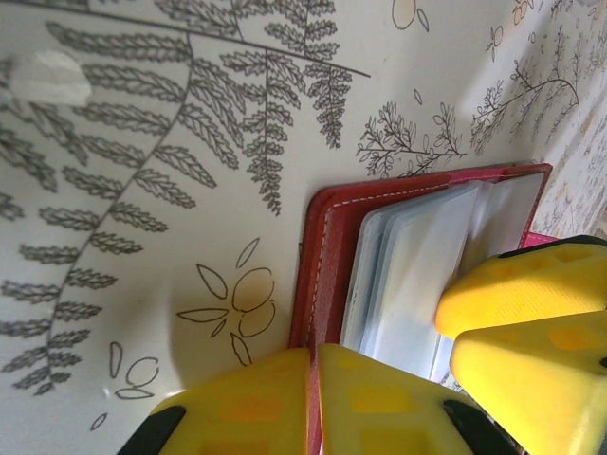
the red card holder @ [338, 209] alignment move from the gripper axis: Right by 5 millimeters; up by 40 millimeters.
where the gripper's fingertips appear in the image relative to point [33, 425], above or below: Above.
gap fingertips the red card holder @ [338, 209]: 41 millimeters.
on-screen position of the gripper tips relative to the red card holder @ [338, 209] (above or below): Below.
